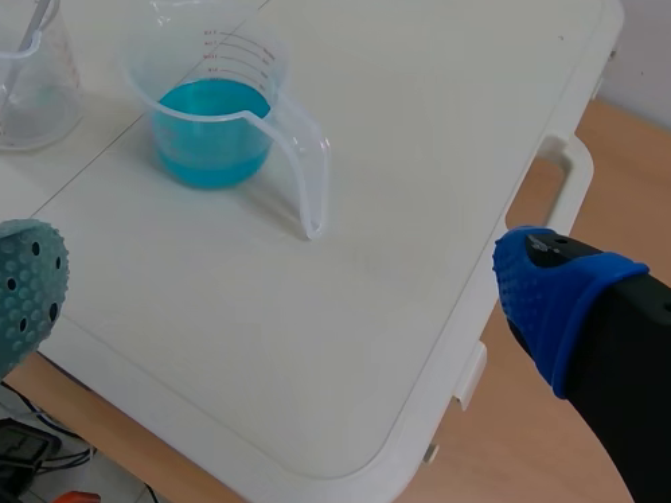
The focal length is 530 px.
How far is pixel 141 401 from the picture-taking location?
29.1cm

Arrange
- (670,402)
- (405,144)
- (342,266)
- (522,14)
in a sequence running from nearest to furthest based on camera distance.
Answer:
(670,402), (342,266), (405,144), (522,14)

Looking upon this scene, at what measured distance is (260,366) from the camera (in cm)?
31.0

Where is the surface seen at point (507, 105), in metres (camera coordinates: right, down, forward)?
(0.144, -0.122, 0.436)

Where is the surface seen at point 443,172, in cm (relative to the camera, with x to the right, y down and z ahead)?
(8.1, -5.9, 39.5)

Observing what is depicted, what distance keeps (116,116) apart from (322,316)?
21.0cm

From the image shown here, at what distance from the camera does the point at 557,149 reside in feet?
1.410

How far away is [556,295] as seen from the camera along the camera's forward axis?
9.2 centimetres

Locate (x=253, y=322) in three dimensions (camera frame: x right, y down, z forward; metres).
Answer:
(-0.050, 0.043, 0.322)

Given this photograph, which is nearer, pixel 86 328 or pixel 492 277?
pixel 86 328

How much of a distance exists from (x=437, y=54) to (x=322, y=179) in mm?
179

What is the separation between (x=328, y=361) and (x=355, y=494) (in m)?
0.073

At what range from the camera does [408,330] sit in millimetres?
334

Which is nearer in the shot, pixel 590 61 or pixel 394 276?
pixel 394 276

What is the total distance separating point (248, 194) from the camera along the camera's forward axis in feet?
1.184

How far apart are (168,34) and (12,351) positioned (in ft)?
0.889

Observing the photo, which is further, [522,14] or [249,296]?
[522,14]

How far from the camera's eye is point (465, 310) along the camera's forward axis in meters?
0.347

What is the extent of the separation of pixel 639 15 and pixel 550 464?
50.3 centimetres

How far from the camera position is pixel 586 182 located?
0.434 meters

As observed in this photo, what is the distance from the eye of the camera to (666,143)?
2.065 ft

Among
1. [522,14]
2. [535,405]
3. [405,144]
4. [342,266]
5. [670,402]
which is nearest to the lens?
[670,402]

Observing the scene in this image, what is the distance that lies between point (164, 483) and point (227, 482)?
0.062m
